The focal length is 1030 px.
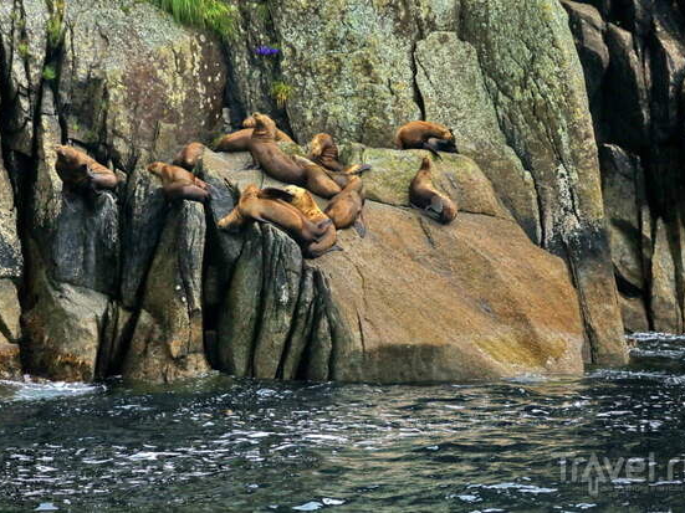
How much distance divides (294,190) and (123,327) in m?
2.86

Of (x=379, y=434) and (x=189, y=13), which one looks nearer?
(x=379, y=434)

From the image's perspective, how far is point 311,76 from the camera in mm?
17295

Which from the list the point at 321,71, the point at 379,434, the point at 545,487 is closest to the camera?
the point at 545,487

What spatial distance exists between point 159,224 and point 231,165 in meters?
1.71

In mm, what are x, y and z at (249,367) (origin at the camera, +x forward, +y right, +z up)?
(12950, -1175, -1394)

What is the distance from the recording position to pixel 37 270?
13.3 metres

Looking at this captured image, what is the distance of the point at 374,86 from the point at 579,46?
4.87 meters

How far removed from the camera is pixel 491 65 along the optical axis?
17.6 metres

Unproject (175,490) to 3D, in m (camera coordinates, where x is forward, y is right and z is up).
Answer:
(7.61, -1.23, -1.73)

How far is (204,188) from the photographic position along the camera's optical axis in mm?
13541

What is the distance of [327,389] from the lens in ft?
39.4

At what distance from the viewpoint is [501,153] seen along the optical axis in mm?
16899

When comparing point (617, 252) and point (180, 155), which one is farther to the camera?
point (617, 252)

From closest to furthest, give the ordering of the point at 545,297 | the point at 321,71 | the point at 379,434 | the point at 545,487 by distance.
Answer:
the point at 545,487 → the point at 379,434 → the point at 545,297 → the point at 321,71

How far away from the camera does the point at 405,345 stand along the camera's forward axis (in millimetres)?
12901

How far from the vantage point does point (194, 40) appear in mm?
16649

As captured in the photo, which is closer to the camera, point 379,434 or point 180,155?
point 379,434

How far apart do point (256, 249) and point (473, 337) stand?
3029 millimetres

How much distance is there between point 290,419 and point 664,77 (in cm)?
1274

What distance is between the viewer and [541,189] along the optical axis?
16682 mm

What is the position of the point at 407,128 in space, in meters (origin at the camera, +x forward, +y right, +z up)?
(16.18, 1.02, 2.01)

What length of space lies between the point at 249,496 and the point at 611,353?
931 cm
